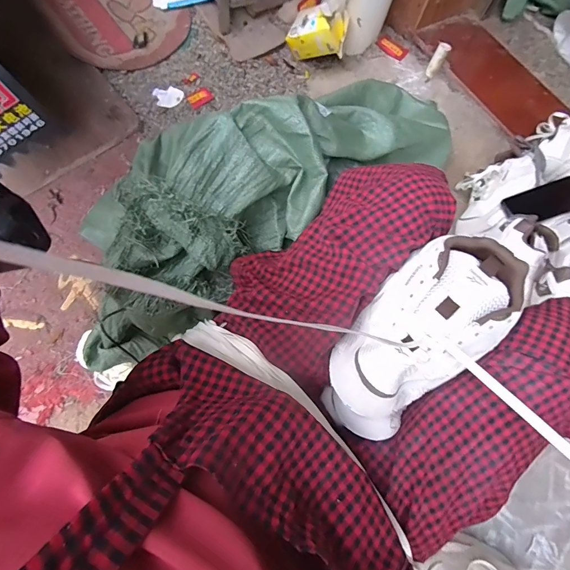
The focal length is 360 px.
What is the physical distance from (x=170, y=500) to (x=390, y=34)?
120.9 centimetres

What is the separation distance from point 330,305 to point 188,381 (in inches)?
6.13

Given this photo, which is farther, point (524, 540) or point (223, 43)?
point (223, 43)

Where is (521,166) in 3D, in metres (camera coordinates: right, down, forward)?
(0.498, -0.248, 0.756)

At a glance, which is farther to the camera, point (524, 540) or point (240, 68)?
point (240, 68)

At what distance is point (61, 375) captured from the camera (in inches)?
29.33

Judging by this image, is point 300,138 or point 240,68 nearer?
point 300,138

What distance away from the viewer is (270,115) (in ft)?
1.72

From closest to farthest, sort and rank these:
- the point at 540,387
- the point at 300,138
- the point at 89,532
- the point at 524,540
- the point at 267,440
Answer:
the point at 89,532 < the point at 267,440 < the point at 540,387 < the point at 300,138 < the point at 524,540

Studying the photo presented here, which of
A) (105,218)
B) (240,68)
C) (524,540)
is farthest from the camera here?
(240,68)

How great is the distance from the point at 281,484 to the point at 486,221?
70.6cm

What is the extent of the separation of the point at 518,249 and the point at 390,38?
748mm

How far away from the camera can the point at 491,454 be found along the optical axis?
1.121ft

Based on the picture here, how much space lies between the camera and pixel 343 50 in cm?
100.6

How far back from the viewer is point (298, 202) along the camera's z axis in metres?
0.55

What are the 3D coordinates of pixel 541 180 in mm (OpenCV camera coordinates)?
(538, -218, 754)

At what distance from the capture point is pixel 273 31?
106.6 cm

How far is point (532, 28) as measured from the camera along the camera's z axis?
1.02 metres

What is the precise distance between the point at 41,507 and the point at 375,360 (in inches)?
10.81

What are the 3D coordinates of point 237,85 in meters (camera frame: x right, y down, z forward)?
(-0.133, -0.561, 1.008)

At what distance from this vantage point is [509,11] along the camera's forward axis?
1.02 metres

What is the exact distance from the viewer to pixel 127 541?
17.9 centimetres

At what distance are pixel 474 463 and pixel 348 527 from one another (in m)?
0.14
